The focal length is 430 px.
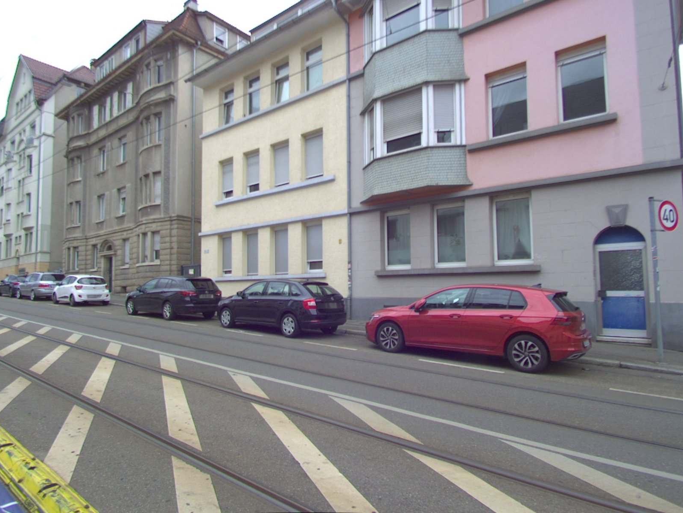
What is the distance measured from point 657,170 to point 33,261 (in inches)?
1596

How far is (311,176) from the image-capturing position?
16227 mm

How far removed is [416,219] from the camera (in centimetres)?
1289

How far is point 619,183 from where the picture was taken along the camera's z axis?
9958mm

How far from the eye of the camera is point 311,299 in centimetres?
1042

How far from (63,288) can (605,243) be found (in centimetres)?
2198

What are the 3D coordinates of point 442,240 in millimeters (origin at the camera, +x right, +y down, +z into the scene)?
(3034, -476, 13099)

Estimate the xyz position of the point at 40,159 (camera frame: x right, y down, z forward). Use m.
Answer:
(-25.37, -7.96, 34.22)

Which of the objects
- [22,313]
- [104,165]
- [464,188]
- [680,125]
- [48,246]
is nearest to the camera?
[680,125]

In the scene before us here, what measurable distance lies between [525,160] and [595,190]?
5.74 ft

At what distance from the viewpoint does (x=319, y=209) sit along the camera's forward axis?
1518cm

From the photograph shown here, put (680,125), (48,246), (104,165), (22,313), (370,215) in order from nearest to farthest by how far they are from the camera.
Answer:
(680,125), (370,215), (22,313), (104,165), (48,246)

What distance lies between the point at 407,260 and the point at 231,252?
819 cm

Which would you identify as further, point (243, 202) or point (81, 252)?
point (81, 252)

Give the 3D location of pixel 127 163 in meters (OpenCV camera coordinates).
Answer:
(-13.24, -5.62, 25.46)

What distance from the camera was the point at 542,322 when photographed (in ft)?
23.7

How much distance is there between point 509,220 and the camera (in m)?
11.9

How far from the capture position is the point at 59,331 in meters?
10.4

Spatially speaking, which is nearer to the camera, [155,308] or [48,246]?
[155,308]

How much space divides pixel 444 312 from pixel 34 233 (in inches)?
1504

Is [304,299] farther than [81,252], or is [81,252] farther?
[81,252]

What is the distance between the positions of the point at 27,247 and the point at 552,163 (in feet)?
133

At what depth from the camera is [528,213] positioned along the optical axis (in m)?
11.7
